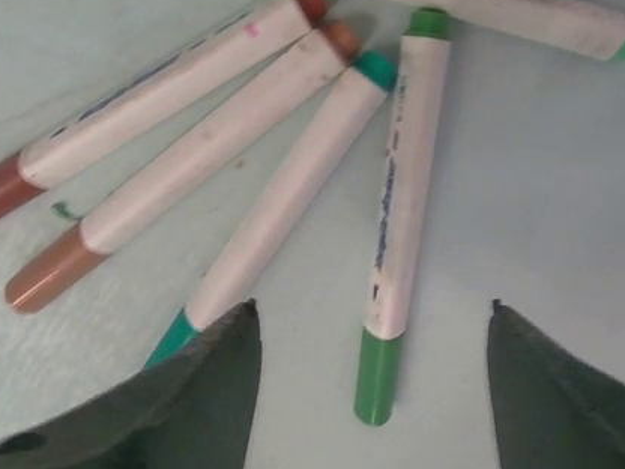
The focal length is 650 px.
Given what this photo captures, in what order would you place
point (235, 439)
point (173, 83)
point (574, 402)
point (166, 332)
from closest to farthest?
point (574, 402) < point (235, 439) < point (173, 83) < point (166, 332)

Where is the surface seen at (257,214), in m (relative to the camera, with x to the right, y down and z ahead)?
(-0.015, -0.006, 0.187)

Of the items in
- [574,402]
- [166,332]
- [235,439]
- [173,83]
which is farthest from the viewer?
[166,332]

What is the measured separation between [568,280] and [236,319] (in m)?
0.11

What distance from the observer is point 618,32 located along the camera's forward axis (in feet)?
0.54

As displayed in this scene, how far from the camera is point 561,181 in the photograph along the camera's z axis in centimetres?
18.7

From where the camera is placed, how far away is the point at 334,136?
0.581 feet

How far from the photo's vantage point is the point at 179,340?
19.5cm

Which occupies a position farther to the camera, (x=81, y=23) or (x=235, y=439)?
(x=81, y=23)

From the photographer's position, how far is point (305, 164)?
7.09 inches

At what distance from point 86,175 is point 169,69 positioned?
1.62 inches

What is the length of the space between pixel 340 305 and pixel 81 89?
0.314 feet

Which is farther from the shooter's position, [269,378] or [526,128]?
[269,378]

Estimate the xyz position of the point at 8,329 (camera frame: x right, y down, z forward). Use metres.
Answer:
(-0.091, 0.029, 0.205)

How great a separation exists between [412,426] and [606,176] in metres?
0.10

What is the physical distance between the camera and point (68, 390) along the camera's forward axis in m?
0.21

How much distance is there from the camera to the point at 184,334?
194 millimetres

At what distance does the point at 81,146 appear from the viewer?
7.07 inches

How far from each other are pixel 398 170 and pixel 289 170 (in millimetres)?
30

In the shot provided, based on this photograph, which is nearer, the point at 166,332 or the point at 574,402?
the point at 574,402

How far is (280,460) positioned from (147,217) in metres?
0.09

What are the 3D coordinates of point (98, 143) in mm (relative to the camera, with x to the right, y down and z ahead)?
(-57, -24, 180)

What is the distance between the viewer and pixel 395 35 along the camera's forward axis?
175mm
